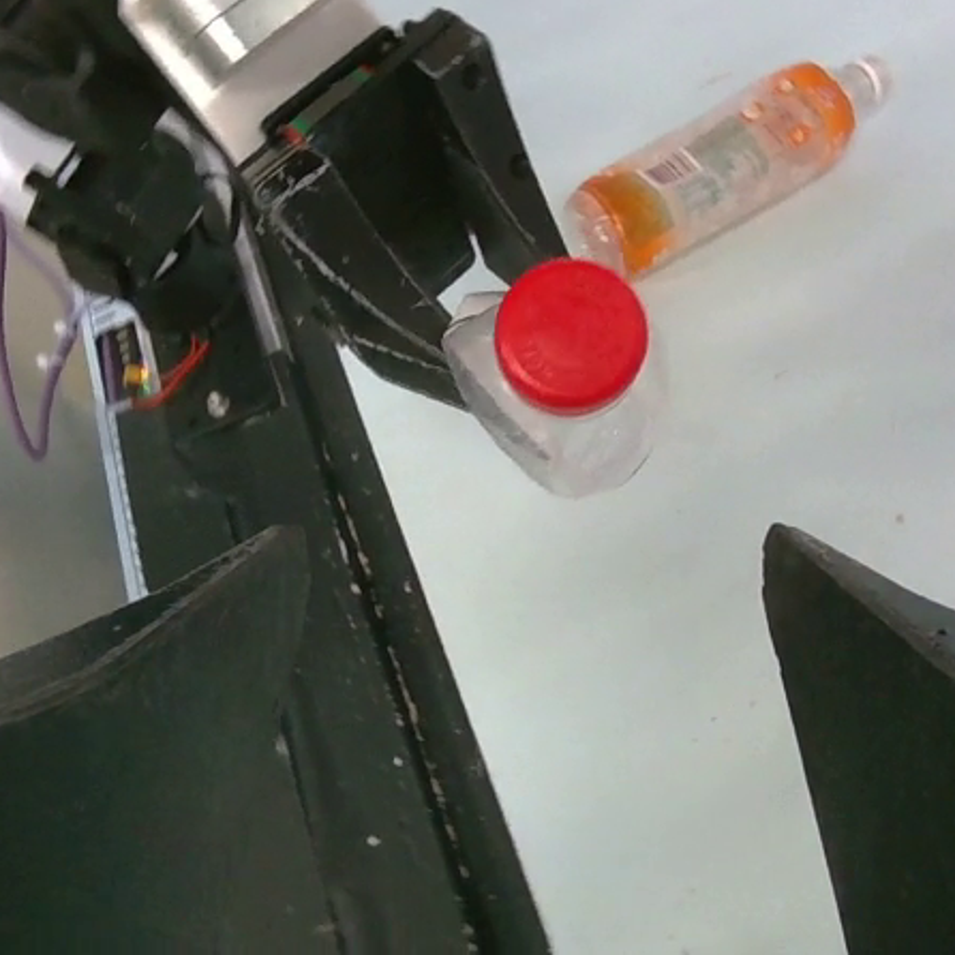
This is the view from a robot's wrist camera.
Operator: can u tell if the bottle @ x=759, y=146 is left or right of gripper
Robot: Confirmed: right.
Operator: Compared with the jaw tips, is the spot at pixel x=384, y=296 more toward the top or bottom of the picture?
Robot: The spot at pixel x=384, y=296 is closer to the top edge than the jaw tips.
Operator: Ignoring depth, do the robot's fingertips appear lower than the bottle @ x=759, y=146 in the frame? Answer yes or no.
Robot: Yes.
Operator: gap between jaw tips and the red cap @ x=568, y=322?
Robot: Distance is 0.046 m.
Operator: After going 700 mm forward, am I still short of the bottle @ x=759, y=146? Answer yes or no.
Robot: no
